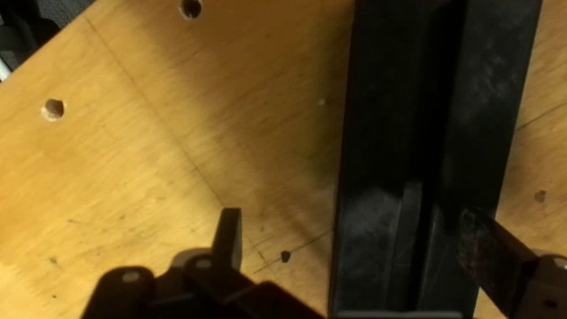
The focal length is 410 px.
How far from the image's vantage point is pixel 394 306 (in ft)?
0.62

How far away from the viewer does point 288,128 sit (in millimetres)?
182

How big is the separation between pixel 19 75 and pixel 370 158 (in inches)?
6.41

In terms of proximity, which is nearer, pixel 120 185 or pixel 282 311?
pixel 282 311

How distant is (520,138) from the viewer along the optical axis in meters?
0.17

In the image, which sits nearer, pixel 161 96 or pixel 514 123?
pixel 514 123

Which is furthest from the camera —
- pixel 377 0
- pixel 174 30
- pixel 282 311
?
pixel 174 30

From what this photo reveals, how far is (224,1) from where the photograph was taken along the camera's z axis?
0.555ft

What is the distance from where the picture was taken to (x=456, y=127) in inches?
6.23

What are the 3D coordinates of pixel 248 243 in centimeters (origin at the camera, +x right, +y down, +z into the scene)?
(-1.7, 4.2, 20.0)

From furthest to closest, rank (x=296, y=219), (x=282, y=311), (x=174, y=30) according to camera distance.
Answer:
(x=296, y=219)
(x=174, y=30)
(x=282, y=311)

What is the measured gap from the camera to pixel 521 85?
0.15m

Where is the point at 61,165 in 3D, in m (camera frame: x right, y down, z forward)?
(-0.109, 0.003, 0.198)

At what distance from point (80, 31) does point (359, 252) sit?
0.510ft

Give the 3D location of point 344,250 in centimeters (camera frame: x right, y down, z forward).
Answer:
(2.7, 4.0, 17.9)

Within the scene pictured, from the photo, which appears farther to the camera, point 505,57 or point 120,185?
point 120,185

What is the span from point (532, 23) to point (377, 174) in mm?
76

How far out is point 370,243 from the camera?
177mm

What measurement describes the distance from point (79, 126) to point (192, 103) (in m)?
0.06

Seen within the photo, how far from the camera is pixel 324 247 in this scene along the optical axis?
0.647 ft

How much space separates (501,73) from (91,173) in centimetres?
18.4

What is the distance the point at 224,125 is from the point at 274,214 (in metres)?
0.05

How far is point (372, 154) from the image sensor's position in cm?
16.6
